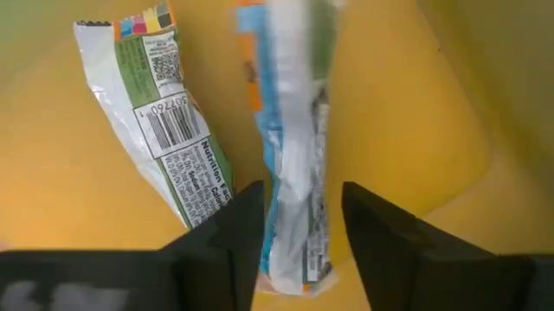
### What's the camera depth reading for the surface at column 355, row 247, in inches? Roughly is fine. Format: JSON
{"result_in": 4}

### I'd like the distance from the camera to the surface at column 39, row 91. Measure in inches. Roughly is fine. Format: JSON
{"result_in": 5}

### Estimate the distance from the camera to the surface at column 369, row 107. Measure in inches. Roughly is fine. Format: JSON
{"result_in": 5}

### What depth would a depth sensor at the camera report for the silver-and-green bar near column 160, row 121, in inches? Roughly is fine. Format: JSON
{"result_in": 4}

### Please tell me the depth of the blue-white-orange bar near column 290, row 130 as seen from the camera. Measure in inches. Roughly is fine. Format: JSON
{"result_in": 4}

